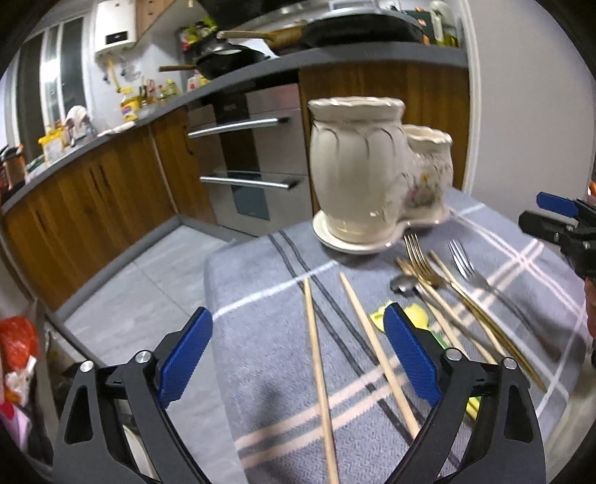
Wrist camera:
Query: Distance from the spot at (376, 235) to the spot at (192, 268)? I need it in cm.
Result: 106.4 cm
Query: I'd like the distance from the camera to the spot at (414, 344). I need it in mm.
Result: 77 mm
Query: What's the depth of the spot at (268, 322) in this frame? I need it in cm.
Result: 18.3 cm
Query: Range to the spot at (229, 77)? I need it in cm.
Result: 56.8 cm
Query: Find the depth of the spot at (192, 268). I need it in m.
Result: 1.074 m
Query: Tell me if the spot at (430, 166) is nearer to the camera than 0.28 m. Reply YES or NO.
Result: YES
